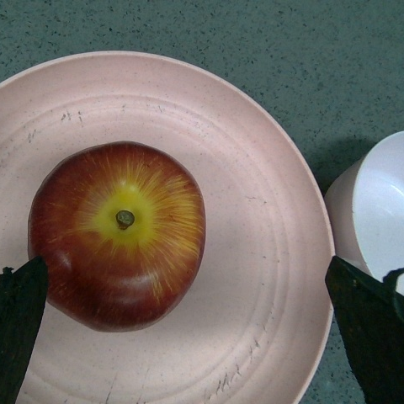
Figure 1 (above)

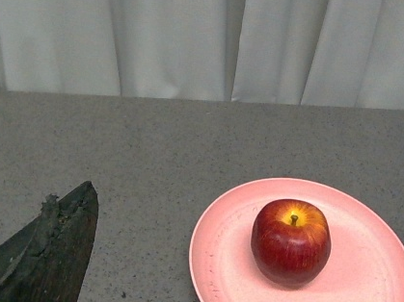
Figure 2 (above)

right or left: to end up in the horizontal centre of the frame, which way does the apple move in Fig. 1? right
